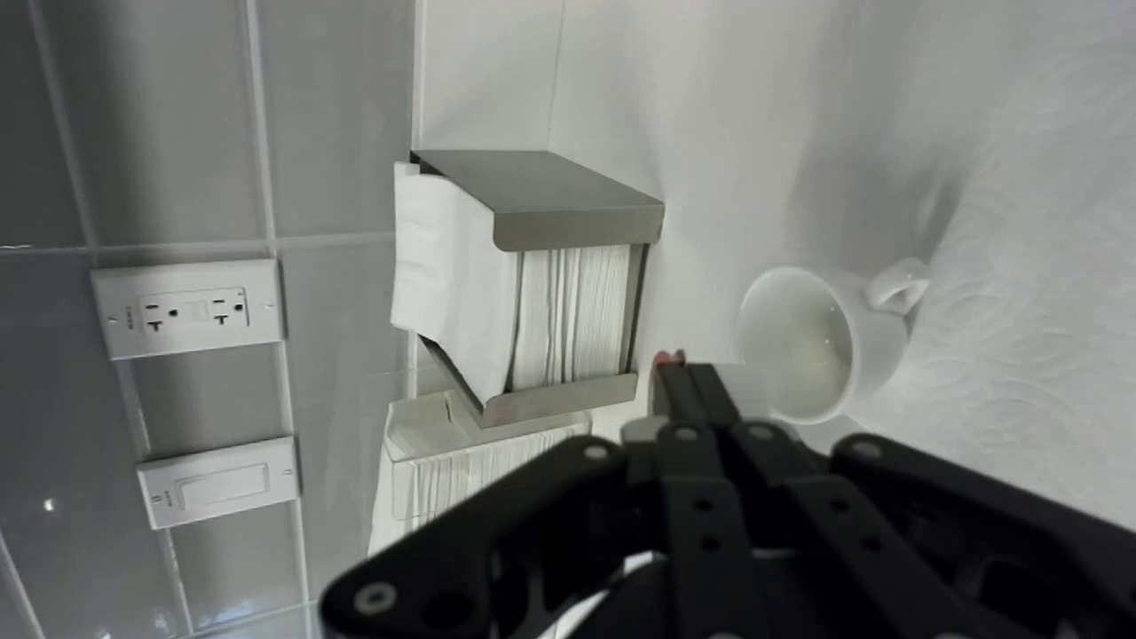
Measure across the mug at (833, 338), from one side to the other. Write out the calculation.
Physical size ≈ 5.3 cm
Edge pixels: (829, 268), (838, 413)
Size in the image = sqrt((838 - 829)^2 + (413 - 268)^2) = 145 px
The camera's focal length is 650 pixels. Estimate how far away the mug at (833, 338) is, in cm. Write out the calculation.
Distance = focal length * physical size / size in the image = 650 * 5.3 / 145 = 23.8 cm
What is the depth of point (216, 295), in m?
0.465
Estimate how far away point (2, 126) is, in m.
0.372
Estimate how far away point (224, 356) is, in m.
0.492
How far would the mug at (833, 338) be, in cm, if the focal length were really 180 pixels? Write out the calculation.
Distance = focal length * physical size / size in the image = 180 * 5.3 / 145 = 6.6 cm
